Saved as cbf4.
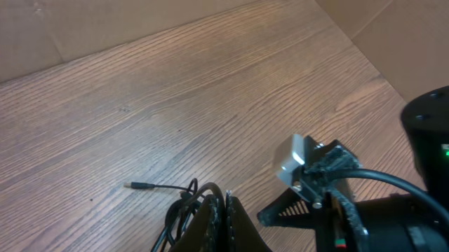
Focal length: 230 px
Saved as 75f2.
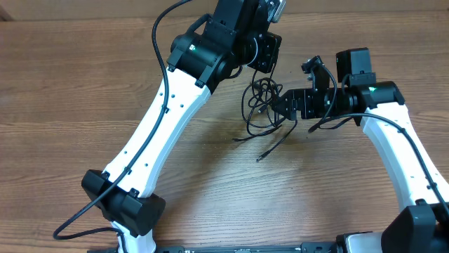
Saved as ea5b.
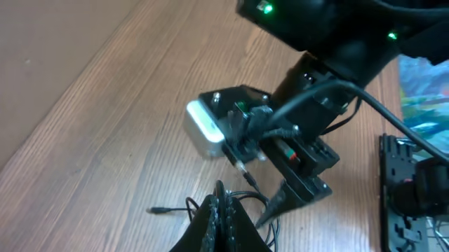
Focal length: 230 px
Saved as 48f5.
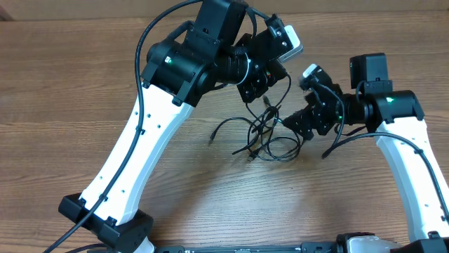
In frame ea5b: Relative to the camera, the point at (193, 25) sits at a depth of 67.8cm.
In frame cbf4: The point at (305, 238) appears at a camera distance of 43.2cm.
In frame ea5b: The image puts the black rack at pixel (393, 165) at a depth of 46.9cm.
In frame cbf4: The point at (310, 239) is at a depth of 43.4cm.
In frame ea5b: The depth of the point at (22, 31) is 42.3cm.
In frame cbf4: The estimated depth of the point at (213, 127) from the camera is 46.4cm.
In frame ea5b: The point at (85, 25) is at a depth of 54.9cm.
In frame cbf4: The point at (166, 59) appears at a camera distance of 49.4cm.
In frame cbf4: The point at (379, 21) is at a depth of 63.3cm.
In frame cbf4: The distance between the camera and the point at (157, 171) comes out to 40.1cm.
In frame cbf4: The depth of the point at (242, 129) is 48.2cm.
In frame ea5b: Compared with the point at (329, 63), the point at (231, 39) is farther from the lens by 48.8cm.
